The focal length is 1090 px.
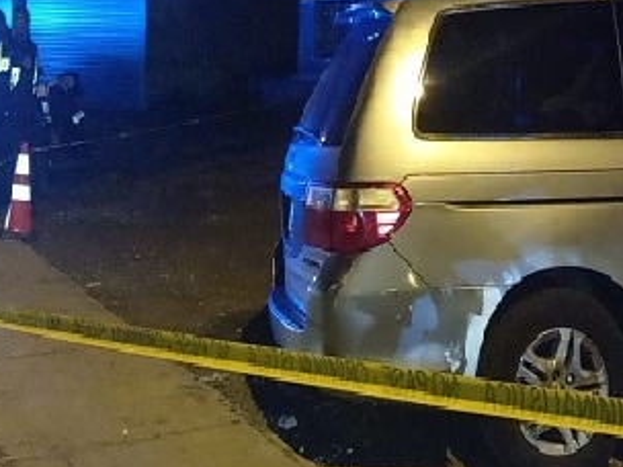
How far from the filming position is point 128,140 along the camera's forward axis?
17.9 m

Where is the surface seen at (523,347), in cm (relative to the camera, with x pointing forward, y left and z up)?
(427, -84, -45)

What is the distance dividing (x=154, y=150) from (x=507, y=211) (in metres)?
12.7

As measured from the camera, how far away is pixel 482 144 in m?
4.17

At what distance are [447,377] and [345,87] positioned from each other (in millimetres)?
1462

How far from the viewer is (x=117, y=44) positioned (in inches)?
953

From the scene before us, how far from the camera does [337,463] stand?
4.83 m

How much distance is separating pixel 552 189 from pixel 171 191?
29.4 feet

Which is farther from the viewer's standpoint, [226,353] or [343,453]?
[343,453]

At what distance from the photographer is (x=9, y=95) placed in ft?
37.5

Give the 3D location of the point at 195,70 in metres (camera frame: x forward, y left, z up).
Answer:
(23.58, 2.46, 3.49)

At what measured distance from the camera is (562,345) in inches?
169

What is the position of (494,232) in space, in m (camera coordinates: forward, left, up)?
(4.15, -0.70, 0.00)

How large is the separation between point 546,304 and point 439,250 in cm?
49

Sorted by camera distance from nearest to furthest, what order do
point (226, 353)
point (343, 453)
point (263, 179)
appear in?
1. point (226, 353)
2. point (343, 453)
3. point (263, 179)

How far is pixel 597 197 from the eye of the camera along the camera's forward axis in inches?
165

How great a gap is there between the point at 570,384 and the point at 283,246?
4.71ft

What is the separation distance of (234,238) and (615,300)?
5.94 meters

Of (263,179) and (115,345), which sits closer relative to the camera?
(115,345)

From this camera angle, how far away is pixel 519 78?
429 centimetres

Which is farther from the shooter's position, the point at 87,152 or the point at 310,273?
the point at 87,152

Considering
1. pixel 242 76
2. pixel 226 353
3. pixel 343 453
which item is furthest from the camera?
pixel 242 76

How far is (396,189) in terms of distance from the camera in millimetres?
4122
